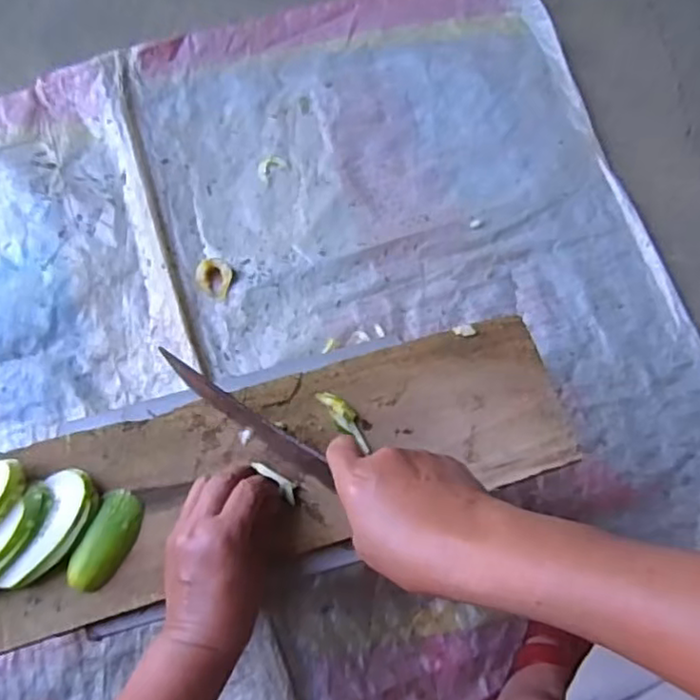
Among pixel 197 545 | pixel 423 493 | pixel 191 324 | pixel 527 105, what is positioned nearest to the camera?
pixel 423 493

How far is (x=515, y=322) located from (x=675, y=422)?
1.007 feet

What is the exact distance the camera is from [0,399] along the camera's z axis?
758 mm

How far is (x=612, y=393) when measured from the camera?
2.537 ft

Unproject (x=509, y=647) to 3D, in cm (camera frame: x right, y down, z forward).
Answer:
(16.1, 30.4, 66.2)

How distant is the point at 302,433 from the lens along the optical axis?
53.8 centimetres

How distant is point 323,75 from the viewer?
93.9 cm

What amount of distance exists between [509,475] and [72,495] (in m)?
0.343

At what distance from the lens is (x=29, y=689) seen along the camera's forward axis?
651mm

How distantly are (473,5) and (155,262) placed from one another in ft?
1.928

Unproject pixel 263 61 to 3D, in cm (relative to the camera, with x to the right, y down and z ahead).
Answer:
(-12.1, -39.5, 94.2)

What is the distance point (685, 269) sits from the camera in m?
0.833

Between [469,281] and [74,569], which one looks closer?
[74,569]

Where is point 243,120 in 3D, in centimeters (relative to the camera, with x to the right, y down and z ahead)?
(-14.5, -30.6, 91.2)

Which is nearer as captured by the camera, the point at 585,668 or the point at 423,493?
the point at 423,493

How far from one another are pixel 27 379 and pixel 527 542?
648 mm

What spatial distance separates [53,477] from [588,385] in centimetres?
57.8

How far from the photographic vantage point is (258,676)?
636 mm

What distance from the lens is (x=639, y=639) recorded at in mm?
280

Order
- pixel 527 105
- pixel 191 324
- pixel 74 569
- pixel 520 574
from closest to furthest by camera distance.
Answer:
pixel 520 574 < pixel 74 569 < pixel 191 324 < pixel 527 105

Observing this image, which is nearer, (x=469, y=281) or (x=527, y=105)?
(x=469, y=281)

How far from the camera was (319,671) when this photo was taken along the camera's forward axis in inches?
25.64

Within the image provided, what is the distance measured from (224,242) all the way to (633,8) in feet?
2.216
